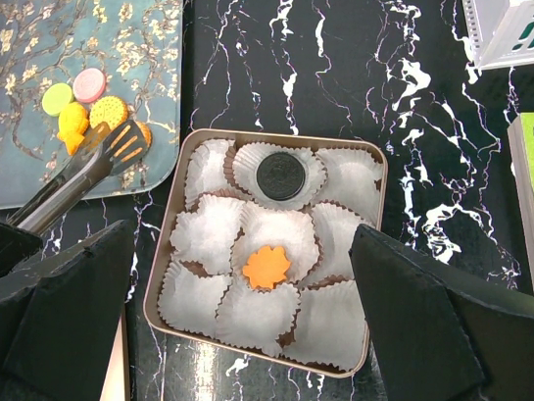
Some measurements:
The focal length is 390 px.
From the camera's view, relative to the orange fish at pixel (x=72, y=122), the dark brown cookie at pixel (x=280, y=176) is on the right.
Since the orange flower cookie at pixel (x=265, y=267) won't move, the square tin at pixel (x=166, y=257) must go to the right in the image to meet it.
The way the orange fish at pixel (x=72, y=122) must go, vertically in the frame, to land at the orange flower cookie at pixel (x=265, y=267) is down.
